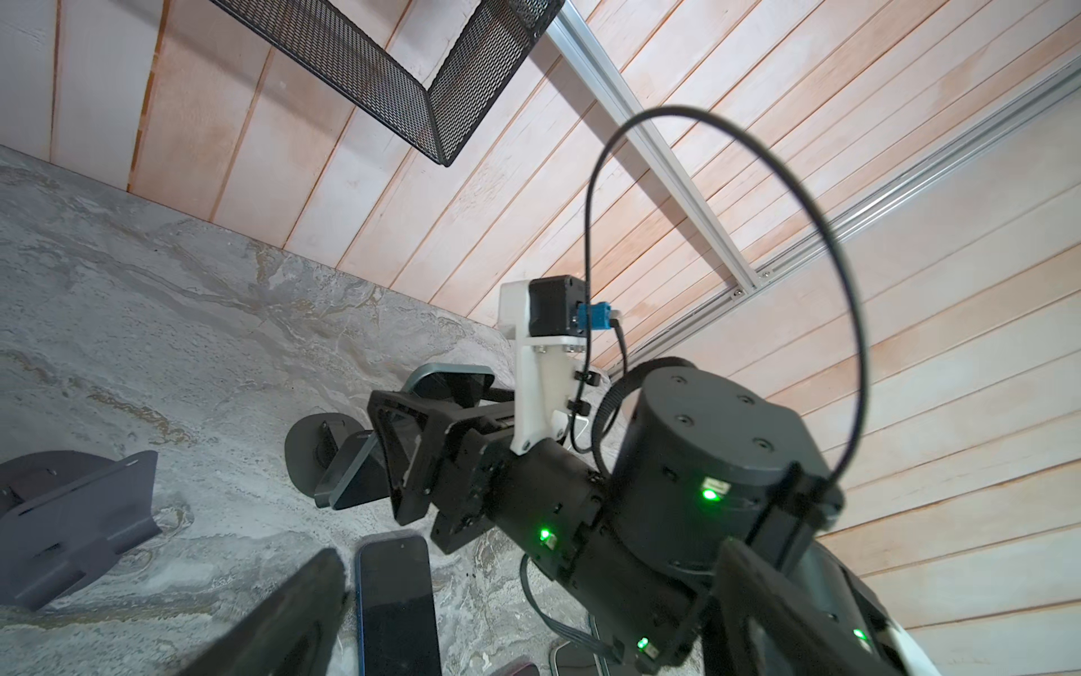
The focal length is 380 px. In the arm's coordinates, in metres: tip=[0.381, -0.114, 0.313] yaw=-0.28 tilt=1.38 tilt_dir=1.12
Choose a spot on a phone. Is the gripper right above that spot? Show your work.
Phone: pixel (396, 606)
Spot straight below the gripper: below the picture
Gap right in the picture ~ 0.107 m
Gap up in the picture ~ 0.080 m
Picture right, in the arm's axes = (cos(yaw), sin(yaw)) = (cos(-0.28), sin(-0.28)) = (0.961, -0.276)
Picture up, in the arm's axes = (-sin(yaw), cos(yaw)) = (0.276, 0.961)
Move = gap right * picture right + gap up * picture up = 0.107 * (0.961, -0.276) + 0.080 * (0.276, 0.961) = (0.125, 0.047) m
New position = tip + move = (0.381, -0.114) + (0.125, 0.047) = (0.506, -0.067) m
Distance to move = sqrt(0.125**2 + 0.047**2) = 0.134 m
Lined up (within 0.02 m)? 0.134 >= 0.02, so no
